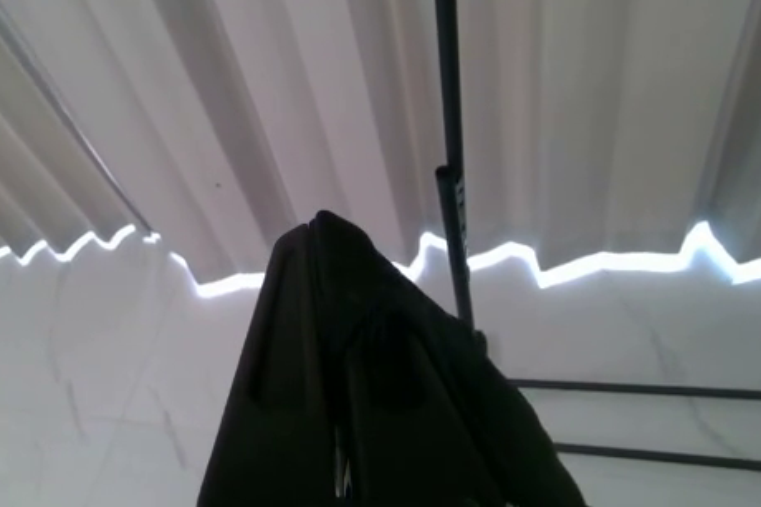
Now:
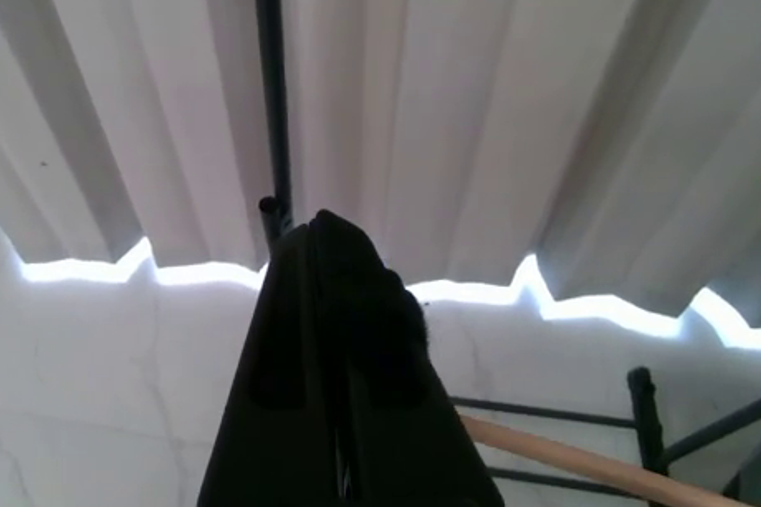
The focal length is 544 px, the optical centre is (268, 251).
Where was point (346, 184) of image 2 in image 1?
[486, 173]
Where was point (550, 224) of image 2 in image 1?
[717, 187]
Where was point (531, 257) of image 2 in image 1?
[702, 221]
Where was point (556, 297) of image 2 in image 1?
[739, 259]
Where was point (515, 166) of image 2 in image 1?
[666, 121]
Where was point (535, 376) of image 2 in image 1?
[730, 343]
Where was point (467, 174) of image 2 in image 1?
[613, 140]
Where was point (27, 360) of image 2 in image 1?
[206, 376]
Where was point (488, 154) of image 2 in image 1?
[634, 115]
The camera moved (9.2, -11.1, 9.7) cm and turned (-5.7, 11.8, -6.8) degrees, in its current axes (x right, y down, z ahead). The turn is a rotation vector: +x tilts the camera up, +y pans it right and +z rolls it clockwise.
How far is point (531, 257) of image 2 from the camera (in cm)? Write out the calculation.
Same point in image 1: (702, 221)
Lens distortion: small
Without the rotation = (702, 221) rotated by (5.7, -11.8, 6.8) degrees = (548, 213)
Disparity in y = 213 - 257 = -44 px
Pixels from centre = 213 - 251 = -38 px
Depth = (focal length · move down - pixels from centre · move ahead) / disparity = (544 · (-11.1) - (-38) · 9.7) / (-44) = (-6038.4 - (-368.6)) / (-44) = -5669.8 / (-44) = 128.9 cm
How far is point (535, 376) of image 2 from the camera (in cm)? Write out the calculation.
Same point in image 1: (730, 343)
Lens distortion: small
Without the rotation = (730, 343) rotated by (5.7, -11.8, 6.8) degrees = (551, 320)
Disparity in y = 320 - 376 = -56 px
Pixels from centre = 320 - 251 = 69 px
Depth = (focal length · move down - pixels from centre · move ahead) / disparity = (544 · (-11.1) - 69 · 9.7) / (-56) = (-6038.4 - 669.3) / (-56) = -6707.7 / (-56) = 119.8 cm
